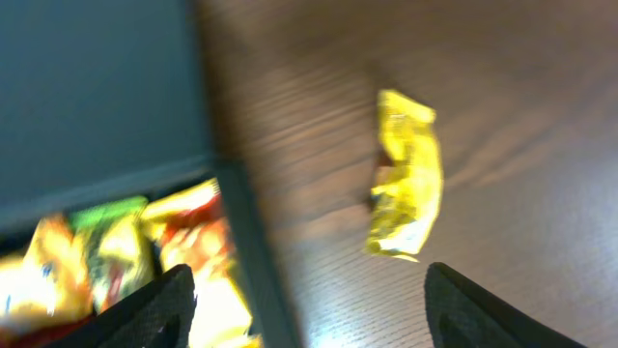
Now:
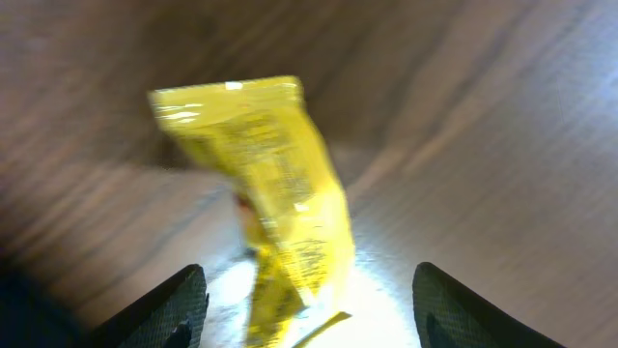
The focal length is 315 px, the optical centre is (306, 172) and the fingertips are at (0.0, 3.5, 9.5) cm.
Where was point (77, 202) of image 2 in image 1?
[289, 135]
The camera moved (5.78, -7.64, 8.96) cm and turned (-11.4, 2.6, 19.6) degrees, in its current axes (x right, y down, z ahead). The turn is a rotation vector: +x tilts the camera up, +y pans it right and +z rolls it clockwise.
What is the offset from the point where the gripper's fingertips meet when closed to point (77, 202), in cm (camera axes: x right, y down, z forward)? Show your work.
Same point in image 1: (289, 135)
Lens distortion: small
Corrected for the turn = (289, 135) rotated by (11.4, -2.6, -19.6) degrees = (251, 81)
Shift in x = 251 - 77 = 174 px
Pixels from centre = 251 - 306 = -55 px
Depth = (focal length * move right - pixels from centre * move ahead) / shift = (315 * 5.78 - (-55) * 8.96) / 174 = (1820.7 - (-492.8)) / 174 = 2313.5 / 174 = 13.3 cm
Right of the camera = (x - centre x) * depth / focal length = (77 - 306) * 13.3 / 315 = -9.7 cm
Down from the camera = (y - centre y) * depth / focal length = (202 - 172) * 13.3 / 315 = 1.3 cm
Offset = (right, down, depth) - fingertips = (-9.7, 1.3, 13.3) - (0.0, 3.5, 9.5) = (-9.7, -2.2, 3.8) cm
Is that point where the fingertips would close? no
